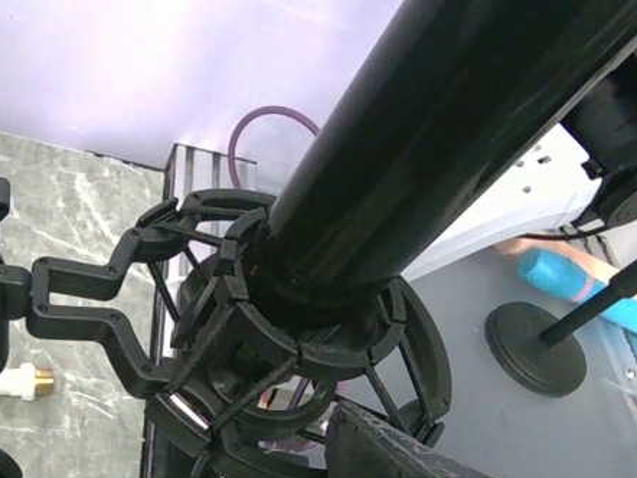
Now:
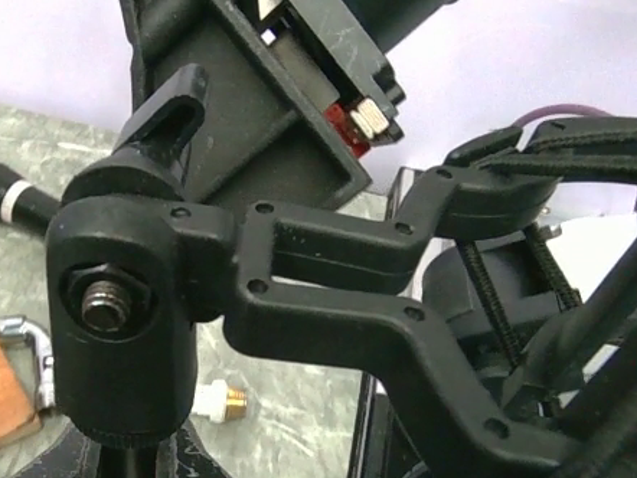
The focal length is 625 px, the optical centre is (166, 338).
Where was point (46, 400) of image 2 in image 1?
out of view
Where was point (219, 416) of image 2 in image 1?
[30, 395]
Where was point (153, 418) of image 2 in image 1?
on the gripper
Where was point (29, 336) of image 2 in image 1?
out of view
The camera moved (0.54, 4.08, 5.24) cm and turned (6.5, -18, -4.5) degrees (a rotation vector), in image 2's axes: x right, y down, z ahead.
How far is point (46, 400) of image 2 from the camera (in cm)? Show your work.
Match in image 1: out of view, so can't triangulate
Depth by eye ~ 39.8 cm
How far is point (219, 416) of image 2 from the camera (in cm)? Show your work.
Match in image 1: (30, 395)
Lens distortion: small
Without the rotation = (30, 395) rotated by (-6.5, 18, 4.5) degrees = (221, 463)
Shift in y = 463 - 416 = 47 px
Pixels from centre = 463 - 338 = 125 px
Depth = (focal length * move down - pixels from centre * move ahead) / shift = (625 * 4.08 - 125 * 5.24) / 47 = (2550 - 655) / 47 = 1895 / 47 = 40.3 cm
